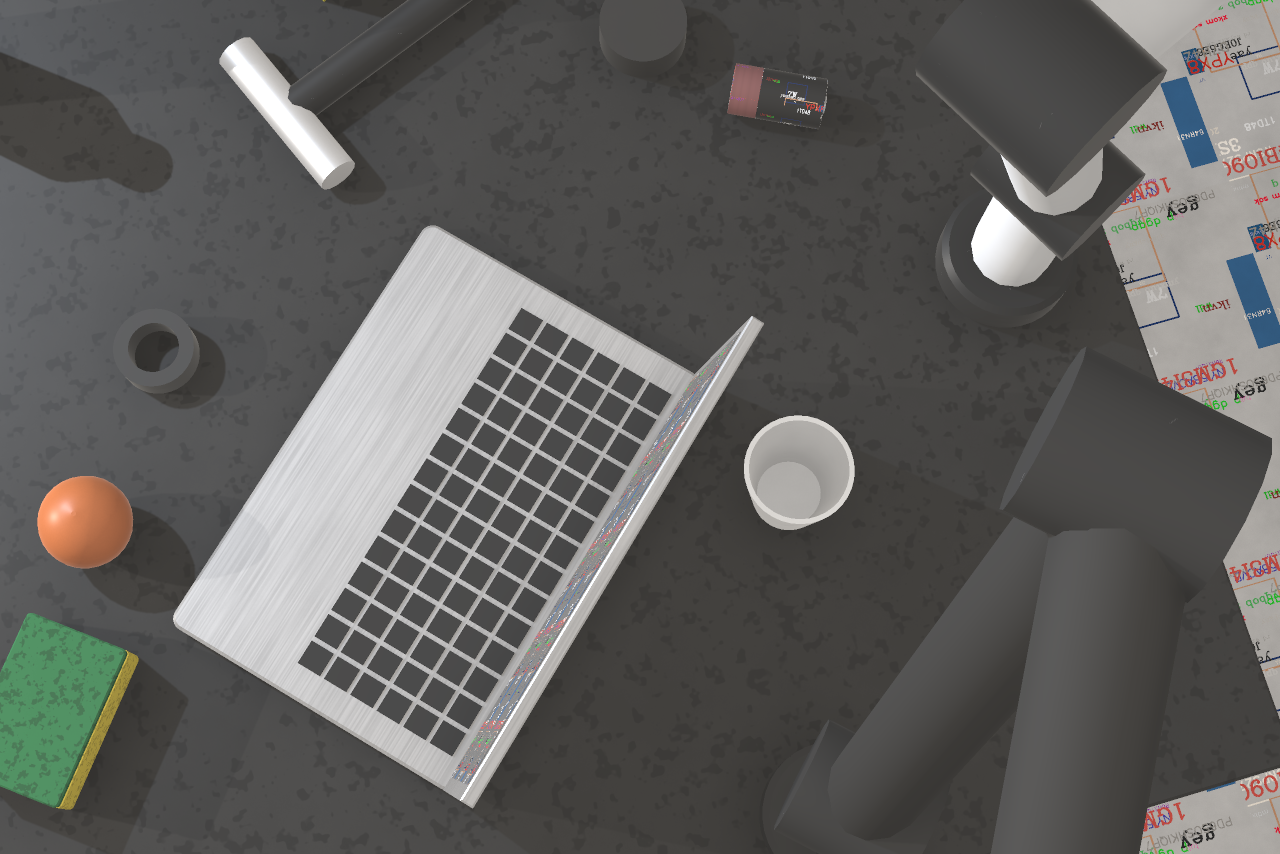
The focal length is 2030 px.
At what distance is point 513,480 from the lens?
1.268m

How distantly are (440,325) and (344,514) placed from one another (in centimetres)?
13.5

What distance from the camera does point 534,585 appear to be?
1.252 m

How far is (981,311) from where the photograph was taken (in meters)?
1.282

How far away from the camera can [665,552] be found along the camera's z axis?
4.171 ft

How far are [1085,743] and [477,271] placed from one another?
691mm

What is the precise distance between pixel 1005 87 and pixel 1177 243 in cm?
154.0

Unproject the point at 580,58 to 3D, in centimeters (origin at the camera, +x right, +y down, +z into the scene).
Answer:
(-3.9, -24.4, 134.4)

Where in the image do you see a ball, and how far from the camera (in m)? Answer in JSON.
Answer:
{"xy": [85, 522], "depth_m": 1.214}

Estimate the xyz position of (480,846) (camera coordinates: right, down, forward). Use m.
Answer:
(-0.097, 0.254, 1.229)

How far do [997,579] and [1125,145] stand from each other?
1580 mm

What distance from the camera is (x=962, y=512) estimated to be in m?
1.279

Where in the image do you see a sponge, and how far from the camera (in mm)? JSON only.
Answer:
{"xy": [57, 708], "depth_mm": 1208}

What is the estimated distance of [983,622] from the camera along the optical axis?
809 millimetres

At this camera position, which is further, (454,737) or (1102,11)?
(454,737)

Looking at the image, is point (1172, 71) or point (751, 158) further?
point (1172, 71)

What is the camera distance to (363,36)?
52.00 inches

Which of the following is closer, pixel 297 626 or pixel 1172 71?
pixel 297 626

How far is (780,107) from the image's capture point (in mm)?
1309
